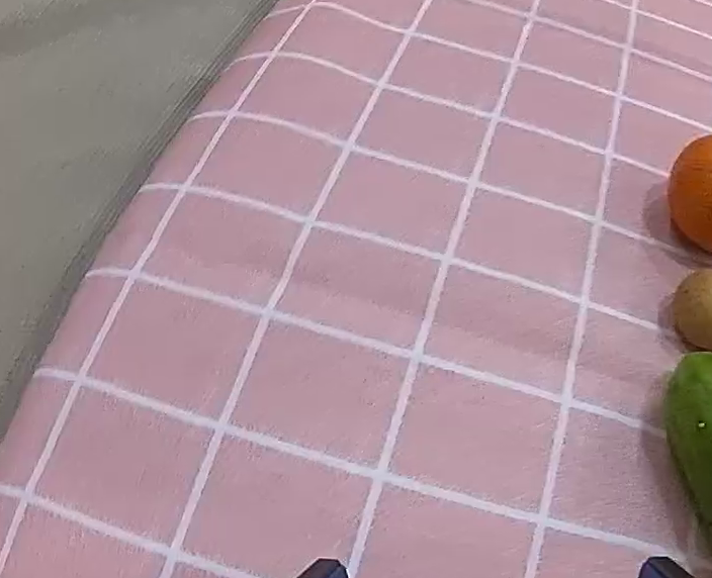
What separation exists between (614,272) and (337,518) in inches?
5.06

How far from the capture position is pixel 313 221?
254mm

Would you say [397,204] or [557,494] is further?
[397,204]

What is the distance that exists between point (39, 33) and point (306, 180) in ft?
0.53

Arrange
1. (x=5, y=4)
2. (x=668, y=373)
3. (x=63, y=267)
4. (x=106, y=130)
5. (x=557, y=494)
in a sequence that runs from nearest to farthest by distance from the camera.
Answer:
(x=557, y=494) < (x=668, y=373) < (x=63, y=267) < (x=106, y=130) < (x=5, y=4)

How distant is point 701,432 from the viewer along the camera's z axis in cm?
19.1

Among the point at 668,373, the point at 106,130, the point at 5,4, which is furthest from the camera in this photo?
the point at 5,4

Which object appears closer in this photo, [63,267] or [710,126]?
[63,267]

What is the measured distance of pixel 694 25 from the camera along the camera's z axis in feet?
1.15

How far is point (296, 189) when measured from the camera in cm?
26.2

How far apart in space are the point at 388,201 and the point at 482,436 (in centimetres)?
9.1

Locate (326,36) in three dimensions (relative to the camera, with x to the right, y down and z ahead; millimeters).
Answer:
(-16, -109, 313)

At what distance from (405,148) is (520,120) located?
0.05m

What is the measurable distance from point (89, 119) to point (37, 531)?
0.17 meters

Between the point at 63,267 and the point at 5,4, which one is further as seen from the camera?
the point at 5,4

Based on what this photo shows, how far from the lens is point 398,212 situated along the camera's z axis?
259 millimetres

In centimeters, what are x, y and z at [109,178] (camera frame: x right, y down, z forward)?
(-9.5, -4.3, 27.5)

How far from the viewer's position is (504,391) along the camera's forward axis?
22.2 cm

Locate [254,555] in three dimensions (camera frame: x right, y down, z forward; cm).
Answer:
(-2.9, 7.0, 19.1)

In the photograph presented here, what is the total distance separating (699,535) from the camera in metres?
0.20

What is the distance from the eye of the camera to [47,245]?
0.848 ft

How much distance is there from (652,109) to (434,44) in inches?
3.89

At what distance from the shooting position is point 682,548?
0.640ft
